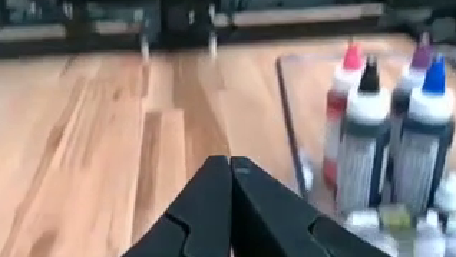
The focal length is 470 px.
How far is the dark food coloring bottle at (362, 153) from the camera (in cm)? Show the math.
Physical span: about 11.1 cm
Edge pixels: (357, 209), (373, 59)
Span in pixels = sqrt((373 - 357)^2 + (209 - 59)^2) = 151 px
Depth = focal length * physical span / span in pixels = 470 * 11.1 / 151 = 34.5 cm
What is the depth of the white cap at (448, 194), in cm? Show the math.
Physical span: about 2.9 cm
Edge pixels: (448, 173), (448, 213)
Span in pixels = 213 - 173 = 40 px
Depth = focal length * physical span / span in pixels = 470 * 2.9 / 40 = 34.1 cm
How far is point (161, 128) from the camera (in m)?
0.474
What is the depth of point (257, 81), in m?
0.566
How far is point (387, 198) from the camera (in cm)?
34.8
